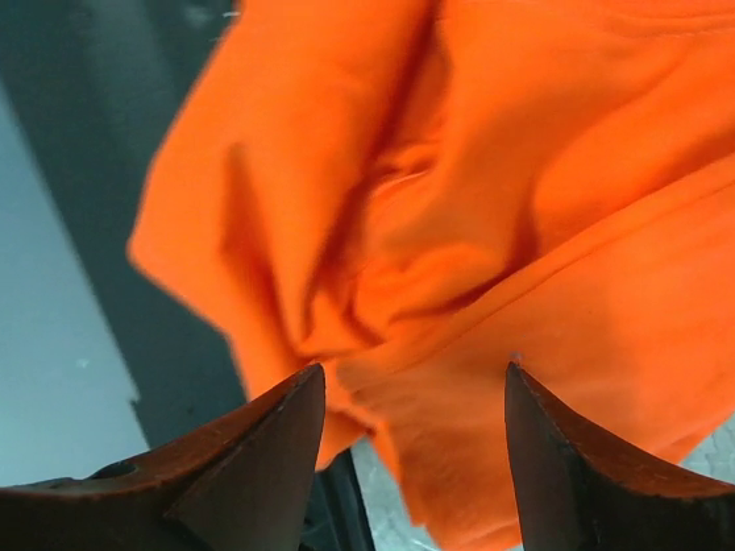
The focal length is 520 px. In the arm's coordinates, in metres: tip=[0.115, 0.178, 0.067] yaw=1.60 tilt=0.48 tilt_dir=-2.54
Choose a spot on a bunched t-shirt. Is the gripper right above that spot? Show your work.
Bunched t-shirt: pixel (565, 198)
Going straight down, the gripper lands at: (414, 372)
Gap right in the image: about 0.036 m
Gap up in the image: about 0.049 m
Image right, in the arm's axes = (cos(yaw), sin(yaw)) = (cos(1.60), sin(1.60)) = (-0.029, 1.000)
Image up, in the arm's axes = (-sin(yaw), cos(yaw)) = (-1.000, -0.029)
Move = gap right * image right + gap up * image up = 0.036 * (-0.029, 1.000) + 0.049 * (-1.000, -0.029) = (-0.050, 0.035) m
Goal = tip + move = (0.115, 0.178) + (-0.050, 0.035) = (0.065, 0.213) m
Length of the move = sqrt((-0.050)^2 + 0.035^2) = 0.061 m
Lined up (within 0.02 m)? 0.061 >= 0.02, so no
